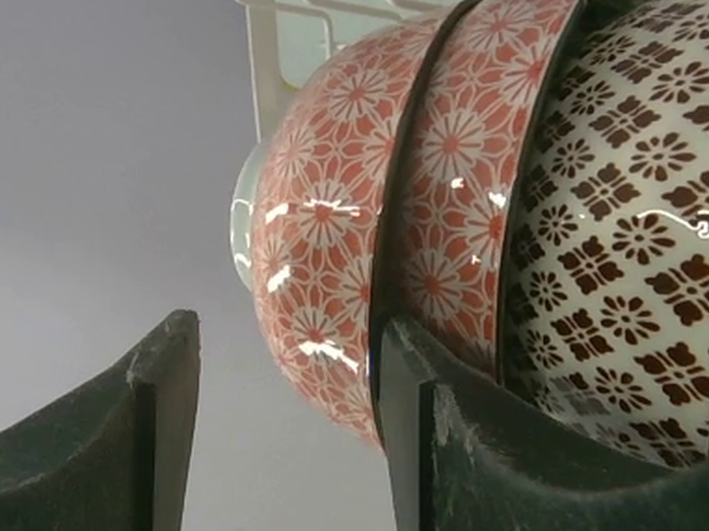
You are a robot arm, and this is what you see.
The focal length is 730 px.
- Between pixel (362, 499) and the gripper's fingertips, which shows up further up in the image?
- the gripper's fingertips
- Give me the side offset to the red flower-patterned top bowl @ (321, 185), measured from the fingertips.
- 0.7 cm right
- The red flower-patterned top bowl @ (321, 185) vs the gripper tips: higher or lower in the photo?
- higher
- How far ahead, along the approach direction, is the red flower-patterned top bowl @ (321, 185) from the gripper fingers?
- ~2.5 cm
